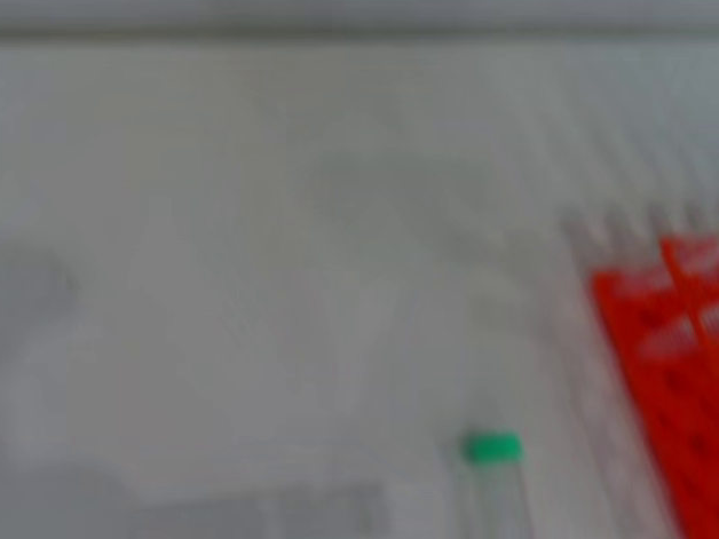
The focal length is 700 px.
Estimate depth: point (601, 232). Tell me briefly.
The range from the camera to point (601, 232) is 43.9 cm.
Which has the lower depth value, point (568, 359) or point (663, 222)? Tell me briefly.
Comparing point (568, 359) and point (663, 222), the smaller distance from the camera belongs to point (568, 359).
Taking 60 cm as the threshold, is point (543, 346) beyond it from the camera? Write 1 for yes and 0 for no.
0
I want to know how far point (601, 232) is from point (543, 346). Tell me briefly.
The estimated distance from point (543, 346) to point (601, 232) is 9.4 cm.
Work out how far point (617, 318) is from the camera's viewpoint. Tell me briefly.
The camera sees point (617, 318) at a depth of 40.6 cm.
